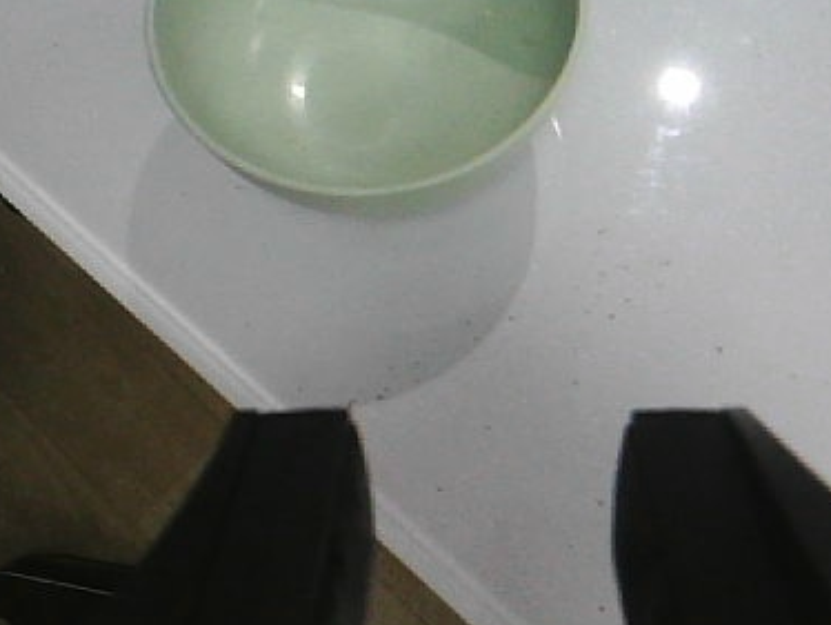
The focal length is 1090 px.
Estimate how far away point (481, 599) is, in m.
0.317
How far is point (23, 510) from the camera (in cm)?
105.5
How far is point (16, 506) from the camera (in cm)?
105.8
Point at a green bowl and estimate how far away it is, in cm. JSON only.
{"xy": [363, 12], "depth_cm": 38.0}
